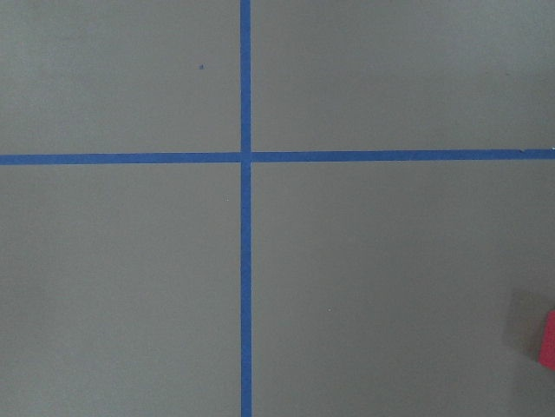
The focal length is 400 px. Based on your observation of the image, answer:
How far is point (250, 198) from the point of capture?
392mm

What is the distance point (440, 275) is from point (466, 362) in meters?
0.08

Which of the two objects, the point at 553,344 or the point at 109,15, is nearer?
the point at 553,344

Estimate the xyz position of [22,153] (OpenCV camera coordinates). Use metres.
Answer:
(-0.254, -0.057, 0.399)

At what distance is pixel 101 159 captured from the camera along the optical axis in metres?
0.40

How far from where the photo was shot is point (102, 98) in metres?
0.40

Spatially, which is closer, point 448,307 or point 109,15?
point 448,307

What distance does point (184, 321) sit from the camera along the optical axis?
1.265 ft

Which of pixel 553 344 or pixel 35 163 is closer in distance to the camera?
pixel 553 344

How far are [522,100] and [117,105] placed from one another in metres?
0.40

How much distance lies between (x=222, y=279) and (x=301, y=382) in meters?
0.12

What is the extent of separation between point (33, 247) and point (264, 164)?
240 mm

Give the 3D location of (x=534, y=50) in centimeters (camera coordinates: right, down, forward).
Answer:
(25.4, -15.7, 39.5)

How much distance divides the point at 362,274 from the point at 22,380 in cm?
34.3

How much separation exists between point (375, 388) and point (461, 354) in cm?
8.8

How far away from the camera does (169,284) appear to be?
38.8 cm

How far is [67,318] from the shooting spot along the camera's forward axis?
388 millimetres

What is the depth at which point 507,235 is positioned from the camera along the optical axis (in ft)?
1.26

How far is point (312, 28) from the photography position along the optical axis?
1.316ft

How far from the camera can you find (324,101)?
0.40 metres

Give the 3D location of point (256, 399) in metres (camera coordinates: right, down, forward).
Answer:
(-0.020, 0.178, 0.380)
